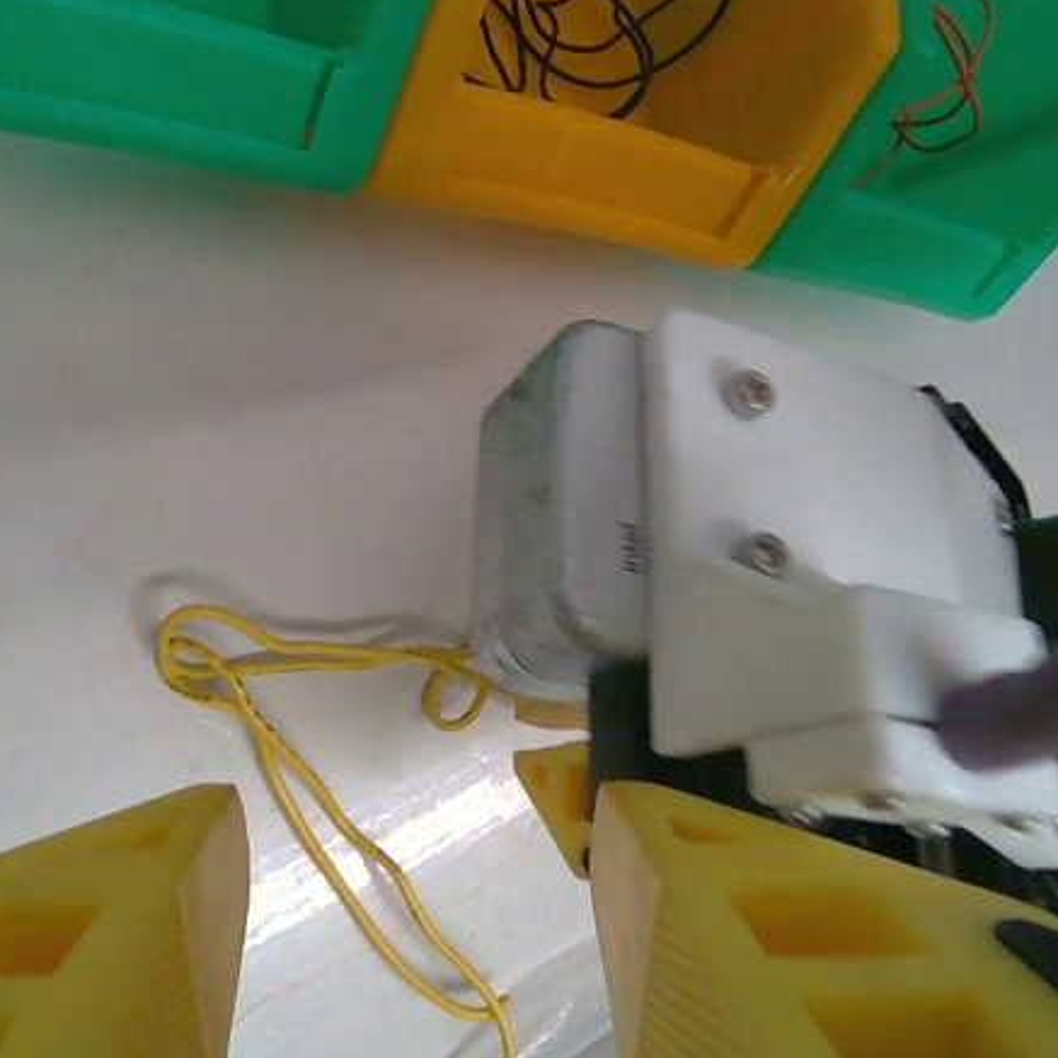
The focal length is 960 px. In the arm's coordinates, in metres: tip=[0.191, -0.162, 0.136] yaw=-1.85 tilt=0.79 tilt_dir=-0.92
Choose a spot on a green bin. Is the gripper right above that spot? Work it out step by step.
Green bin: pixel (226, 32)
Where the gripper would land: (119, 729)
Error right in the image ≈ 0.003 m
Error up in the image ≈ 0.131 m
Image right, in the arm's axes = (cos(yaw), sin(yaw)) = (cos(-1.85), sin(-1.85)) = (-0.276, -0.961)
Image up, in the arm's axes = (-sin(yaw), cos(yaw)) = (0.961, -0.276)
Move = error right * image right + error up * image up = 0.003 * (-0.276, -0.961) + 0.131 * (0.961, -0.276) = (0.125, -0.039) m
Target = tip + move = (0.191, -0.162) + (0.125, -0.039) = (0.316, -0.201) m
Distance to move = sqrt(0.125^2 + (-0.039)^2) = 0.131 m
Lined up (within 0.02 m)? 0.131 >= 0.02, so no
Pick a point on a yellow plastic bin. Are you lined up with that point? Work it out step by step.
Yellow plastic bin: pixel (696, 177)
Where the gripper would land: (119, 729)
Error right in the image ≈ 0.127 m
Error up in the image ≈ 0.131 m
Image right, in the arm's axes = (cos(yaw), sin(yaw)) = (cos(-1.85), sin(-1.85)) = (-0.276, -0.961)
Image up, in the arm's axes = (-sin(yaw), cos(yaw)) = (0.961, -0.276)
Move = error right * image right + error up * image up = 0.127 * (-0.276, -0.961) + 0.131 * (0.961, -0.276) = (0.091, -0.158) m
Target = tip + move = (0.191, -0.162) + (0.091, -0.158) = (0.282, -0.320) m
Distance to move = sqrt(0.091^2 + (-0.158)^2) = 0.182 m
Lined up (within 0.02 m)? 0.182 >= 0.02, so no
